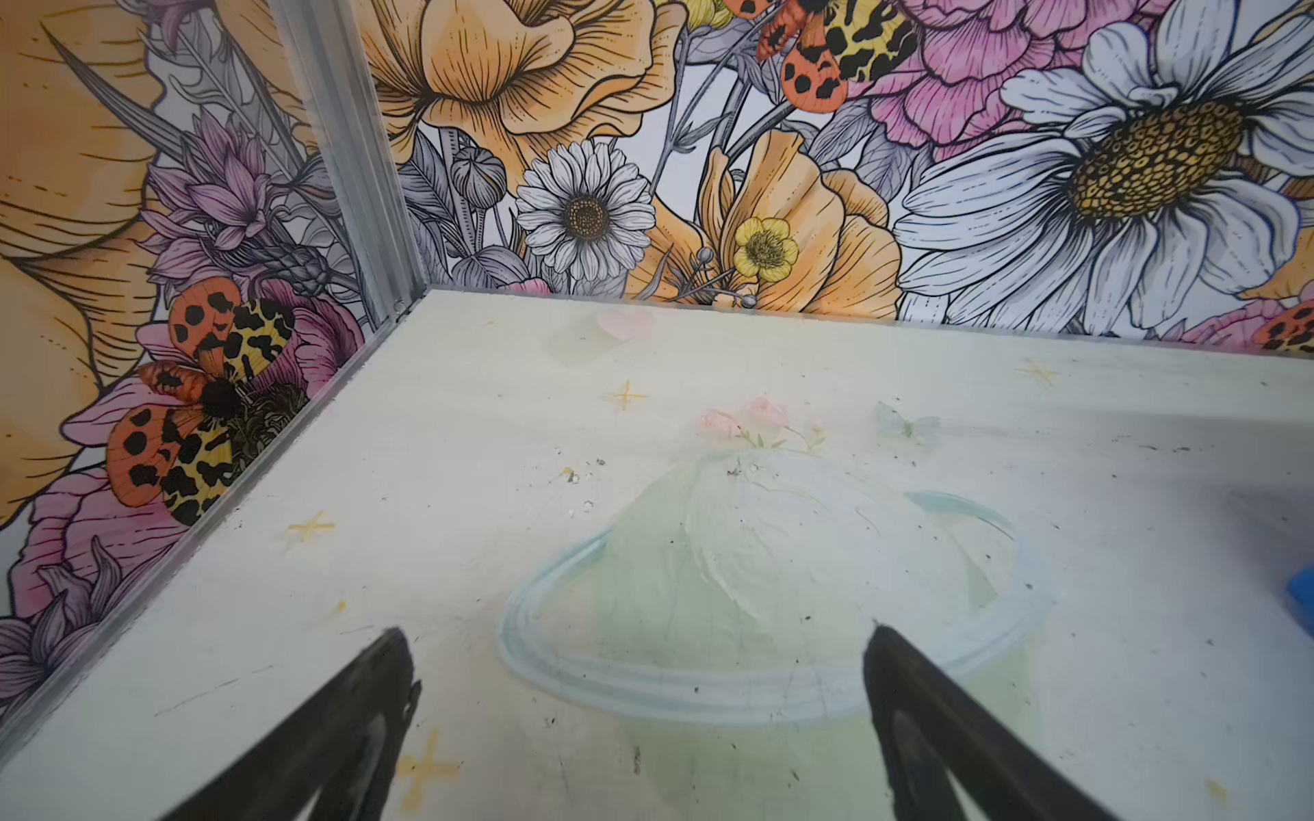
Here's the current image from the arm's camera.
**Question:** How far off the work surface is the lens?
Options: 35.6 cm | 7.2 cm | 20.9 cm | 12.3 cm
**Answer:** 20.9 cm

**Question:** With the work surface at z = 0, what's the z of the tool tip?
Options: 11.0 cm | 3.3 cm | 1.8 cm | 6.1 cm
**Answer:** 11.0 cm

